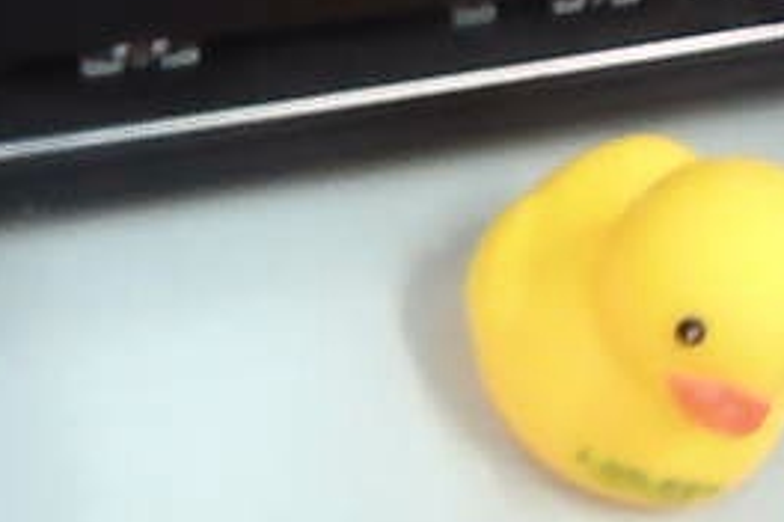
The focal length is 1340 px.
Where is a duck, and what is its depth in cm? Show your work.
Pixel: (660, 298)
Opposite edges: (549, 468), (746, 157)
Size in the image = sqrt((746 - 549)^2 + (468 - 157)^2) = 368 px
Real size: about 4.3 cm
Depth = focal length * real size / size in the image = 1340 * 4.3 / 368 = 15.7 cm
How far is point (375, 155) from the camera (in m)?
0.202
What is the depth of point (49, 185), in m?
0.166
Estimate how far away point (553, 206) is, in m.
0.173
